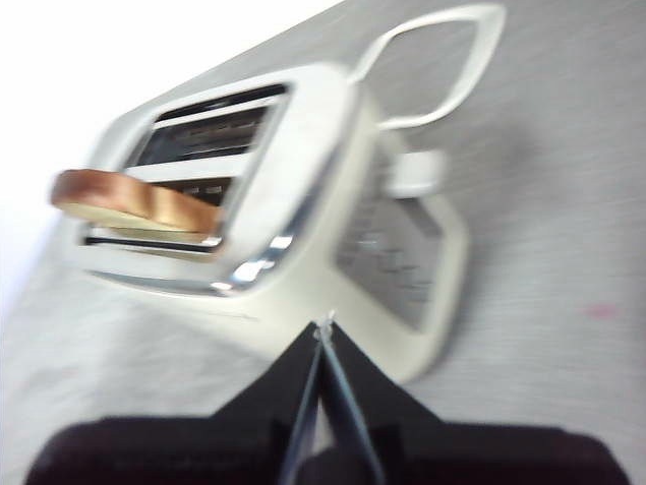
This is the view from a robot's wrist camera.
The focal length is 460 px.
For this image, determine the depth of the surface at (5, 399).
It's roughly 68.7 centimetres from the lens.
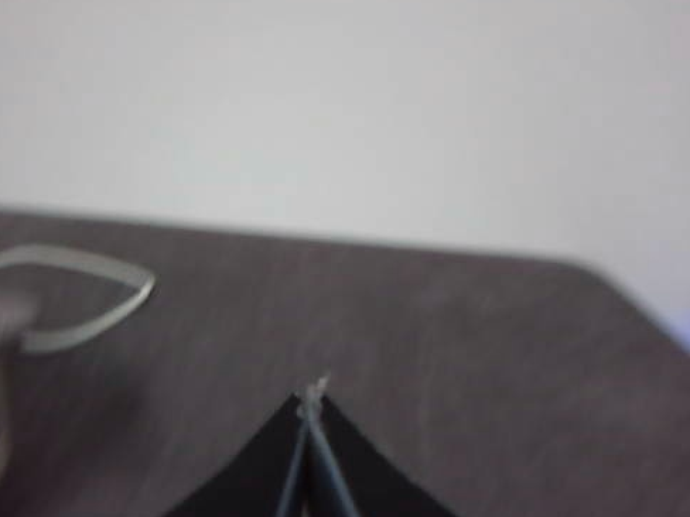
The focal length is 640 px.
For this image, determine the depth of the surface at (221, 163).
It's roughly 73.7 centimetres from the lens.
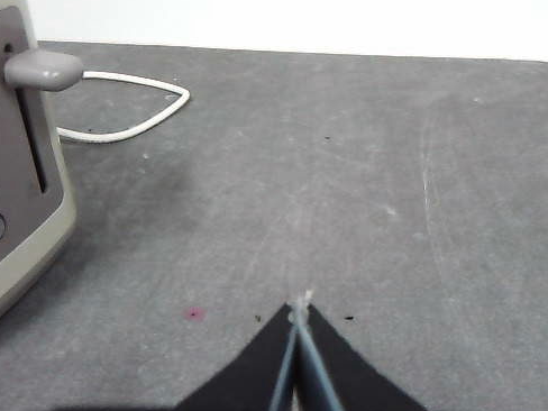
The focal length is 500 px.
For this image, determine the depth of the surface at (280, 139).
It's roughly 48.3 centimetres from the lens.
